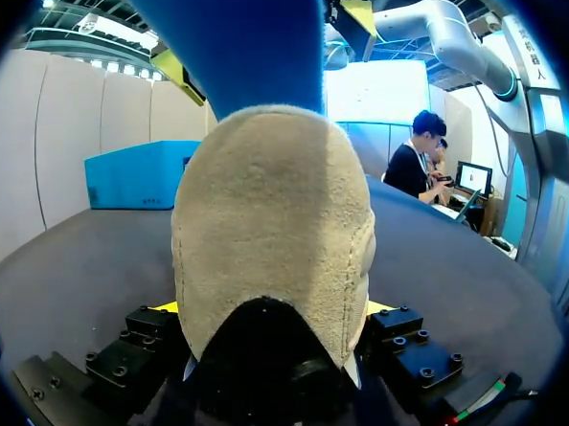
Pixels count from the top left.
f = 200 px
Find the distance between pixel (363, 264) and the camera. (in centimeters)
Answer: around 6.1 centimeters
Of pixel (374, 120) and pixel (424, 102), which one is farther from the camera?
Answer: pixel (374, 120)
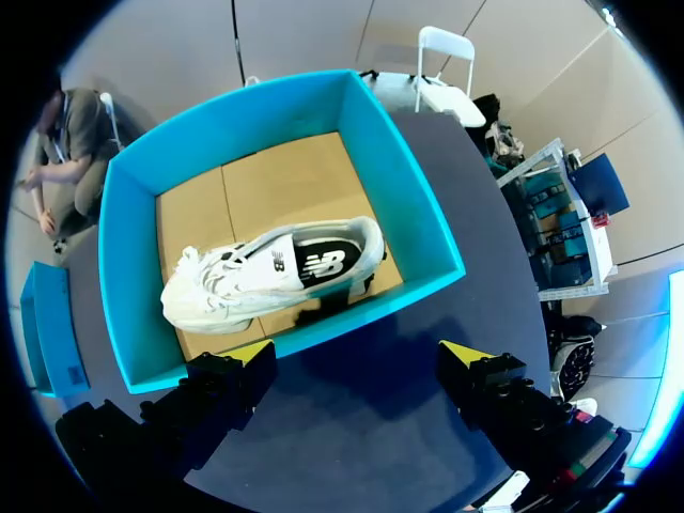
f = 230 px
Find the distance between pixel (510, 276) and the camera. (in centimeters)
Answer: around 37.7 centimeters
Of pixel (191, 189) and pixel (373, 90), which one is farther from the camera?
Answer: pixel (373, 90)
